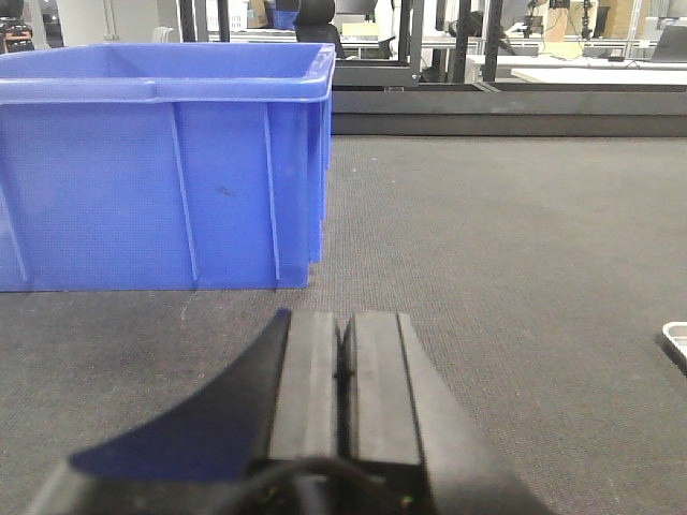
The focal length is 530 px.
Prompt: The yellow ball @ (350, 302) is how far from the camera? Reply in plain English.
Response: I can't see the yellow ball here.

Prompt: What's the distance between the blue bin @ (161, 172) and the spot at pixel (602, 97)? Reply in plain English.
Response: In the real scene, the blue bin @ (161, 172) and the spot at pixel (602, 97) are separated by 32.9 in, point to point.

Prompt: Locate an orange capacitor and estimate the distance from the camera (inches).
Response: There isn't an orange capacitor in this view.

